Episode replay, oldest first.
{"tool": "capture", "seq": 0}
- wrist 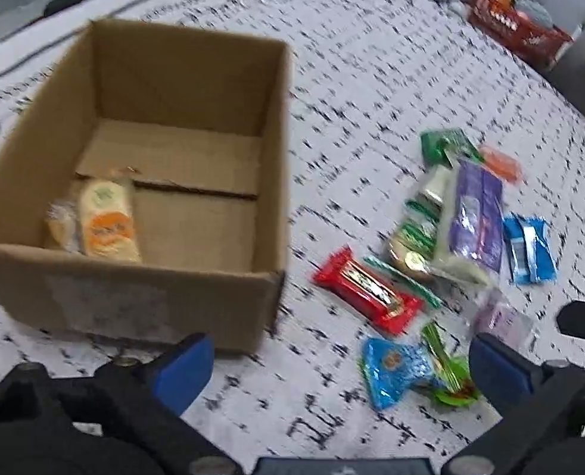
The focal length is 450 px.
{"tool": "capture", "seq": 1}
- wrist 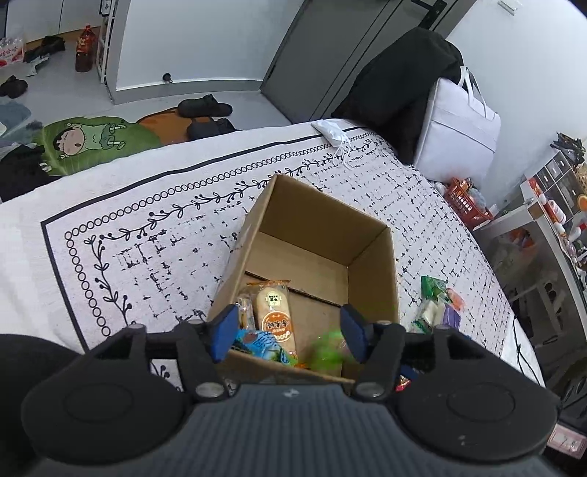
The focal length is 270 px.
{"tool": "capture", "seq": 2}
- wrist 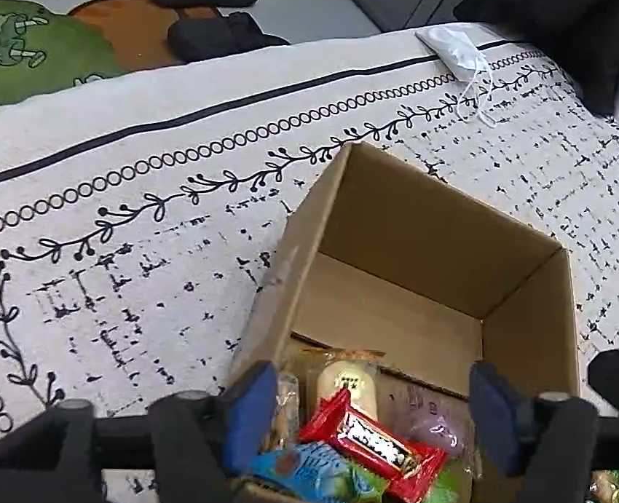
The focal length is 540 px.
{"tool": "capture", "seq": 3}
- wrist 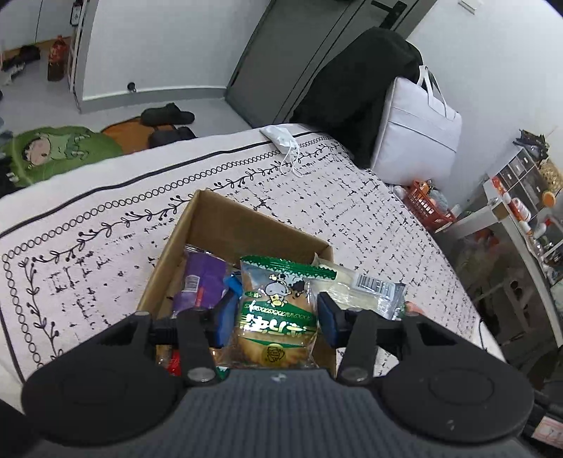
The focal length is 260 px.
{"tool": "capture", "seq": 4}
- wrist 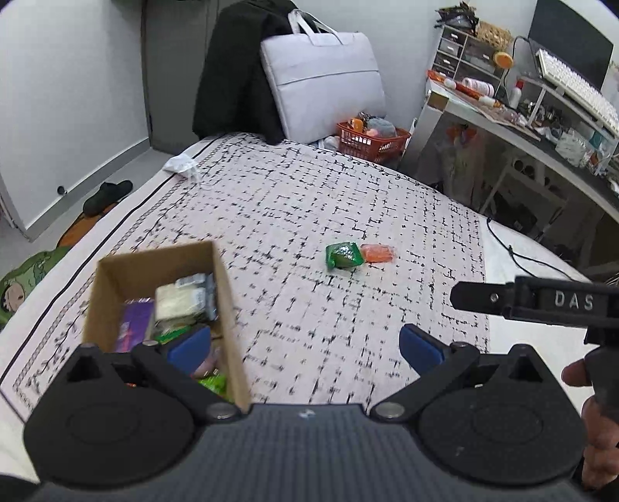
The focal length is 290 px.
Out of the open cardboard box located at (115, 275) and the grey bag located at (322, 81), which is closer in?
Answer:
open cardboard box
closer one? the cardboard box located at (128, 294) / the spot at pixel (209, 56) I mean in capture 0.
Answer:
cardboard box located at (128, 294)
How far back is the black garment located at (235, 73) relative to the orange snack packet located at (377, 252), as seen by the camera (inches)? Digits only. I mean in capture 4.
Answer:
4.6
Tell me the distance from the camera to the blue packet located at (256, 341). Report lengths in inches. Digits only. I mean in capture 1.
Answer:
8.4
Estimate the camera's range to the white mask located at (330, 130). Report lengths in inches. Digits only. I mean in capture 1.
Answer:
20.7
